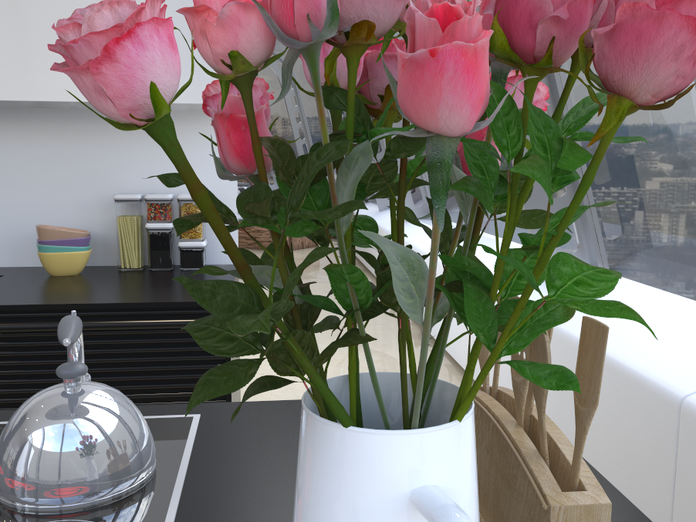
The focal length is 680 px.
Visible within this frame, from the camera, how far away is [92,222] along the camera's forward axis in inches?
115

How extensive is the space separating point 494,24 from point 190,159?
267 cm

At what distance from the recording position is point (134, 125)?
1.05ft

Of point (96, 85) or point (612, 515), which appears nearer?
point (96, 85)

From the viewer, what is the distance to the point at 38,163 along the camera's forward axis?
2.86 m

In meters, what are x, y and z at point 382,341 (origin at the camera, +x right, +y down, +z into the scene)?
(0.25, 0.59, 5.04)

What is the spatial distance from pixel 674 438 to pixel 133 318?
1.70 meters

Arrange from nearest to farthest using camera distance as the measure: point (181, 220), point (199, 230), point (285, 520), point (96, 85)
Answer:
1. point (96, 85)
2. point (181, 220)
3. point (285, 520)
4. point (199, 230)

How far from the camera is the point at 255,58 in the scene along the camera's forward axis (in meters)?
0.40

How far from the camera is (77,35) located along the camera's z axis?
0.29 meters

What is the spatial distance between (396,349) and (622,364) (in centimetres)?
257

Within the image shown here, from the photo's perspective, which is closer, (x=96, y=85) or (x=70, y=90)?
(x=96, y=85)

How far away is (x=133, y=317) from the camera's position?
220 cm

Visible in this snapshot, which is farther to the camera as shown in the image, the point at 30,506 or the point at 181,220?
the point at 30,506

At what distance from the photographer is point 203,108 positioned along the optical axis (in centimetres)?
55

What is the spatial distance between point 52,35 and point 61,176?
63 centimetres

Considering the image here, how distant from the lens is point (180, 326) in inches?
86.7

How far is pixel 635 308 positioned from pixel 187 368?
177cm

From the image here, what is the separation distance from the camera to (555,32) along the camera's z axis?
385 millimetres

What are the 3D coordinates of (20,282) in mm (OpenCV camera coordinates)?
(-1210, 80, 2529)

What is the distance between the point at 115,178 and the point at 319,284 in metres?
4.51

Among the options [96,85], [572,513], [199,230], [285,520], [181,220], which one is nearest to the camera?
[96,85]

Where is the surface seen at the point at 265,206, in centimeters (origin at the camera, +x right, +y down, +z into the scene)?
(-5, -3, 38)
